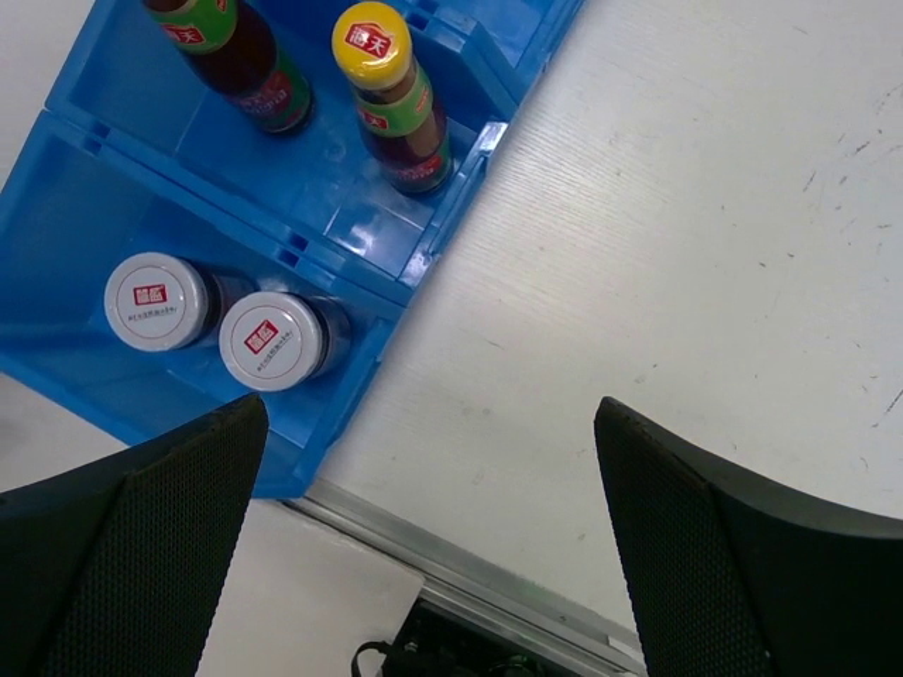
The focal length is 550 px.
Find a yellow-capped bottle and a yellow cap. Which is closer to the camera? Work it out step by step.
Yellow-capped bottle: at (402, 120), depth ~ 28.0 cm
Yellow cap: at (371, 35), depth ~ 22.8 cm
Compare the depths: 22.8 < 28.0
Answer: yellow cap
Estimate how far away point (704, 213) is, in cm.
40.9
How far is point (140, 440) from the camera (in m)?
0.327
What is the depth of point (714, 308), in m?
0.413
